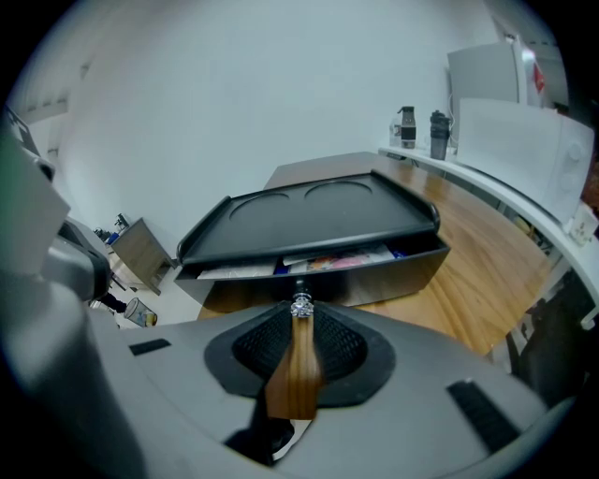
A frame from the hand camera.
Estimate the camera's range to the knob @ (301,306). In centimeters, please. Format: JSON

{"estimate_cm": 10.4}

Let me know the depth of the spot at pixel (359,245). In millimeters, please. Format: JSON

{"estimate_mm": 103}

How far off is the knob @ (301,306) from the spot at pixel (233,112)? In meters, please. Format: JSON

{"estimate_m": 1.024}

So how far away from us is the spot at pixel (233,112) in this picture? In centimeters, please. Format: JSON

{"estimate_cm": 63.6}

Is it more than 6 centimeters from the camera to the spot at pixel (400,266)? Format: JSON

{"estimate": true}

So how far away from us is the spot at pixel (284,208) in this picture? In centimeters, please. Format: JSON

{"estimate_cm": 15.9}

